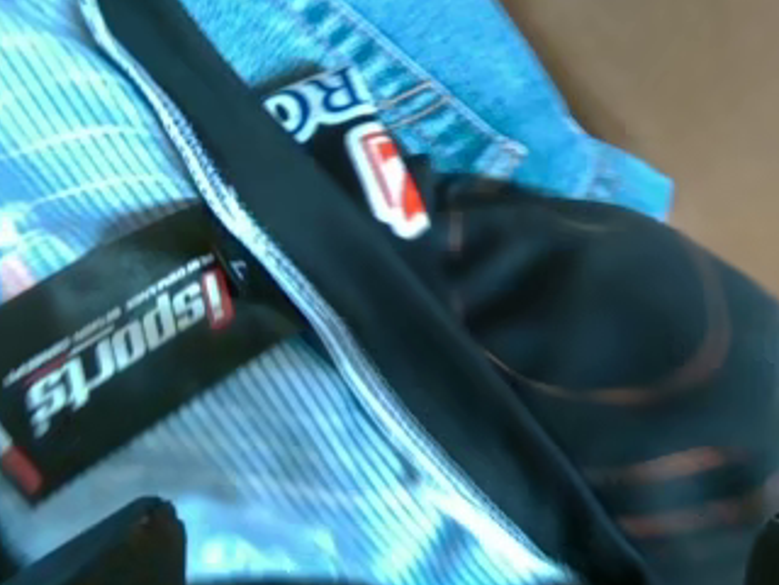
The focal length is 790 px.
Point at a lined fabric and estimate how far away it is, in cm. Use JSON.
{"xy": [45, 166], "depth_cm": 13.4}
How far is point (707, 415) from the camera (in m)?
0.143
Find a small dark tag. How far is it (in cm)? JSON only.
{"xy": [62, 374], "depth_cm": 12.8}
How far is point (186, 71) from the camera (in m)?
0.150
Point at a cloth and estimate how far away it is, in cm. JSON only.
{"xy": [478, 320], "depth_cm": 15.0}
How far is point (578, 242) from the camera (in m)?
0.158
